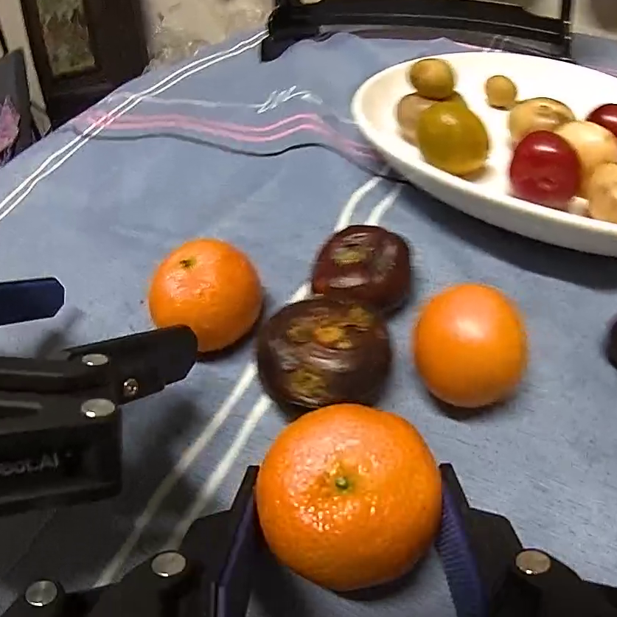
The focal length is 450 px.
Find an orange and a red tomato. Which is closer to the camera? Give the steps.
Orange: at (349, 485), depth ≈ 9.2 cm
Red tomato: at (545, 165), depth ≈ 17.8 cm
Comparison: 9.2 < 17.8
Closer to the camera: orange
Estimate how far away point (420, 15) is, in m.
0.413
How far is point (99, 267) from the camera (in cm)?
21.2
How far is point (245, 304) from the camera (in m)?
0.161
